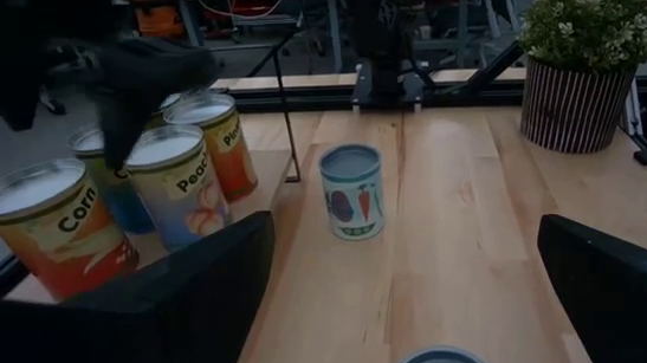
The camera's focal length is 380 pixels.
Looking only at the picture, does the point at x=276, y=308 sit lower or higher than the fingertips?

lower

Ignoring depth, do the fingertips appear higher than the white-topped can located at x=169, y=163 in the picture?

no

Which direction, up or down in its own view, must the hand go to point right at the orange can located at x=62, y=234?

down

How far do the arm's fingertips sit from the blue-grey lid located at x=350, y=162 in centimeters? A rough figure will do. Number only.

30

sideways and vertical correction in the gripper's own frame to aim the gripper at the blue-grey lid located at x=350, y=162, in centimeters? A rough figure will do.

4 to the left / 8 down

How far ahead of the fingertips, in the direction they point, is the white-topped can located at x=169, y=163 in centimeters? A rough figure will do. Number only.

19

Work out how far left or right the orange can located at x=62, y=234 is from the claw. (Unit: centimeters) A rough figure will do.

25 to the left

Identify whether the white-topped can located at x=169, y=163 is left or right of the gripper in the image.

left

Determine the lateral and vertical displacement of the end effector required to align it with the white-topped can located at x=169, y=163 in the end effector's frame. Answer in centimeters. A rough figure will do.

18 to the left / 5 down

